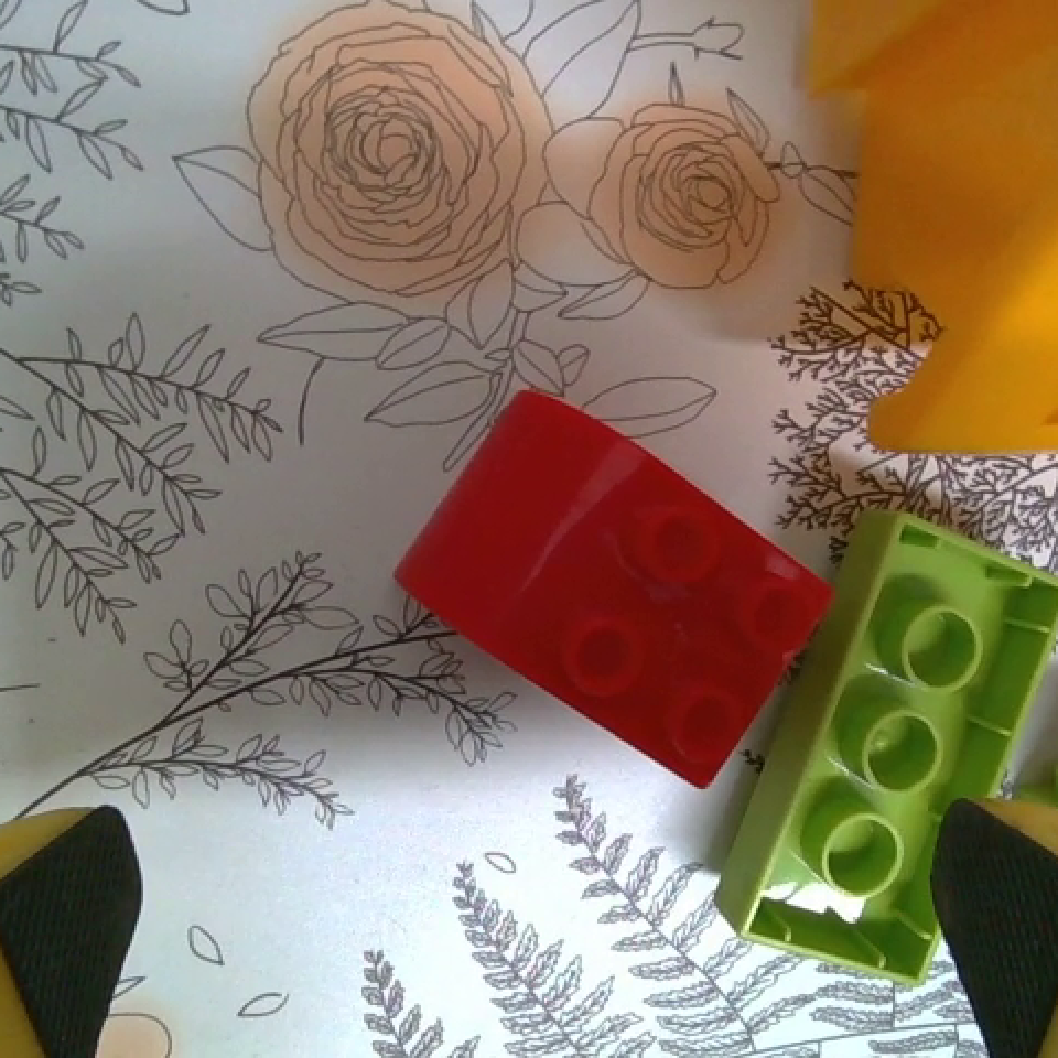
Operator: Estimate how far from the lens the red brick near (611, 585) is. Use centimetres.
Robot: That's 10.6 cm.
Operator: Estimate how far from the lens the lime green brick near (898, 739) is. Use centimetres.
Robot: That's 12.7 cm.
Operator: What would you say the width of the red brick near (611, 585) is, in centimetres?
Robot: Close to 3.1 cm.
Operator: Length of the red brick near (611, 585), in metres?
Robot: I make the red brick near (611, 585) about 0.050 m.
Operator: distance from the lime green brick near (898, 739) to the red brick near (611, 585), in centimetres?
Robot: I get 5.5 cm.
